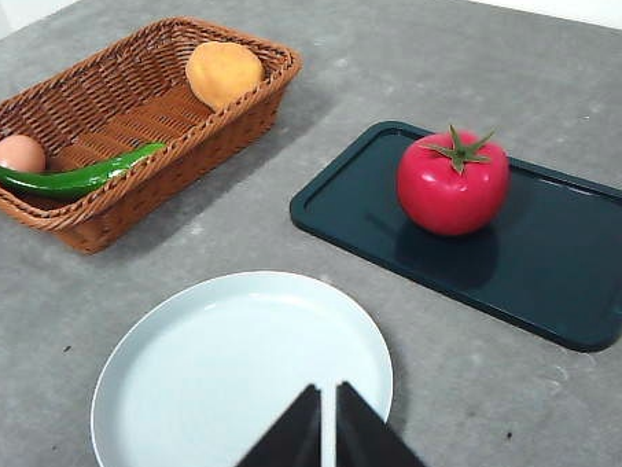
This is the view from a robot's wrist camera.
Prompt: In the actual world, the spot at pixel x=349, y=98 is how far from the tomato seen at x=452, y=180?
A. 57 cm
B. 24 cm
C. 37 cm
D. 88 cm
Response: B

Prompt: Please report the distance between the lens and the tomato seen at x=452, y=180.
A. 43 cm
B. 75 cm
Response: A

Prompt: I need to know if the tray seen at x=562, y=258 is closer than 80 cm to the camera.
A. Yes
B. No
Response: A

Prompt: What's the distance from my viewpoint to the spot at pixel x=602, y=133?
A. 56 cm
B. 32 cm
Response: A

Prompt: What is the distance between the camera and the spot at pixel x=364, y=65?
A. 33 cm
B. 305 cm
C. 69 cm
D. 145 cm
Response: C

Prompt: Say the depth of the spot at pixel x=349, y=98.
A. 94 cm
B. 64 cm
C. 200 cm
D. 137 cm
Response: B

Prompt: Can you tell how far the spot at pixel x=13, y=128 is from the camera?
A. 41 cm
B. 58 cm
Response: B

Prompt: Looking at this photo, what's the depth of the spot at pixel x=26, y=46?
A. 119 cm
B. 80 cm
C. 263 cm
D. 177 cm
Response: B

